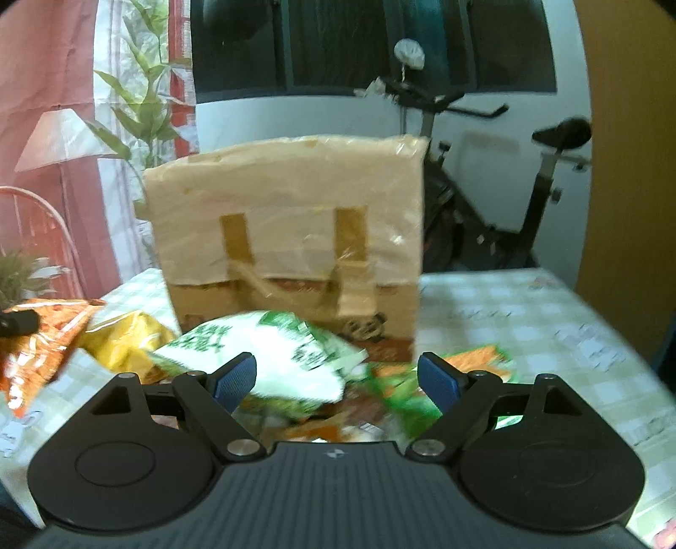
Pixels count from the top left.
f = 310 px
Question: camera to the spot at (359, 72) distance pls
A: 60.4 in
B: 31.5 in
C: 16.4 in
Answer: A

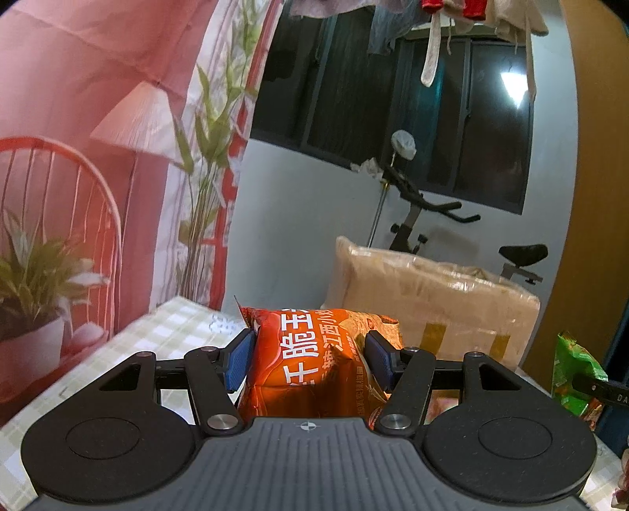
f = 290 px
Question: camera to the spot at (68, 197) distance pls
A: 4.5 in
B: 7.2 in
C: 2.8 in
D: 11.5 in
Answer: D

